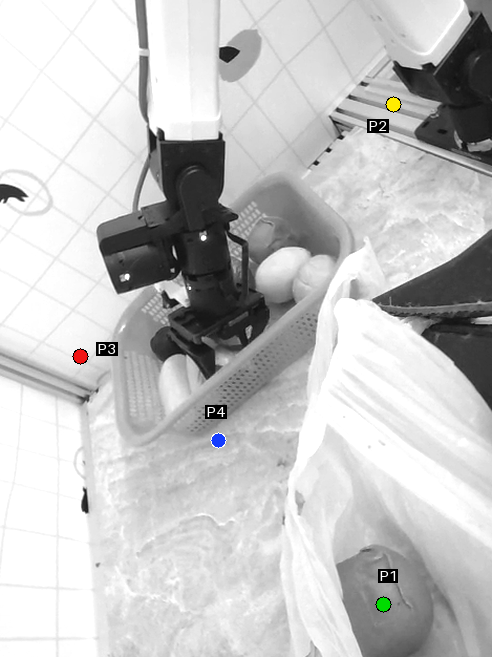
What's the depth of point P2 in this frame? ~63.0 centimetres.
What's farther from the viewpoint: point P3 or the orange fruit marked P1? Point P3.
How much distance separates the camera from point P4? ~53.9 centimetres.
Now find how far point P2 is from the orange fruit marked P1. ~65.6 centimetres.
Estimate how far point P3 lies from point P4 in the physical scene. ~42.8 centimetres.
